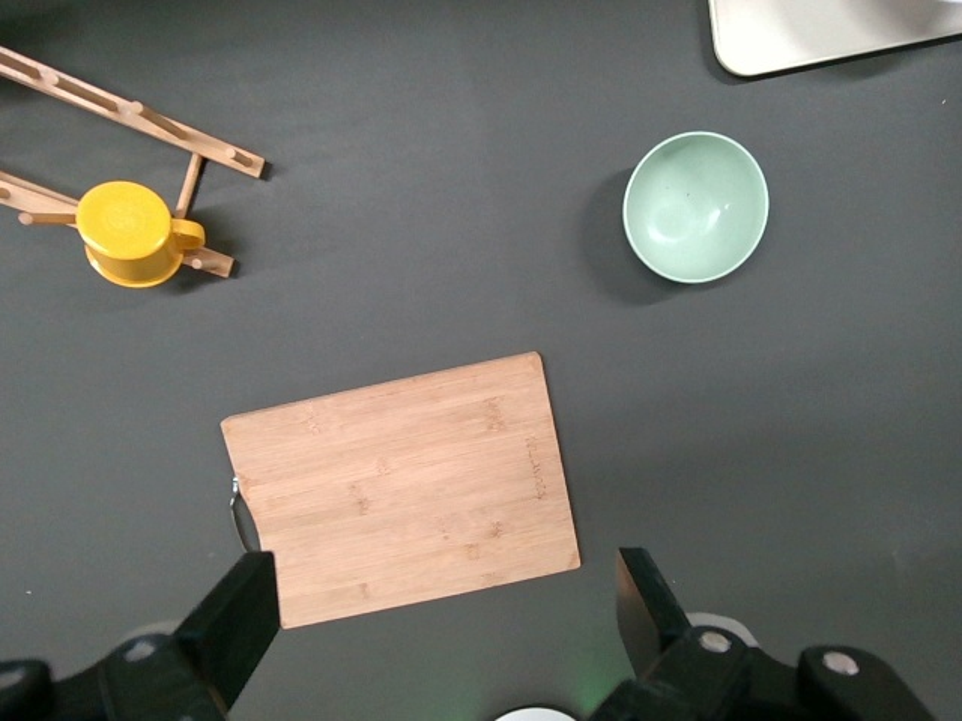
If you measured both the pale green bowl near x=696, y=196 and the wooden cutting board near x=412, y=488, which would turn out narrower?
The pale green bowl.

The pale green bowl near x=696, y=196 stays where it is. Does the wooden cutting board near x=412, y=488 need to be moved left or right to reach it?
Right.

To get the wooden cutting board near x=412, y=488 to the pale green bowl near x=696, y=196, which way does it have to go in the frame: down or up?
Up.

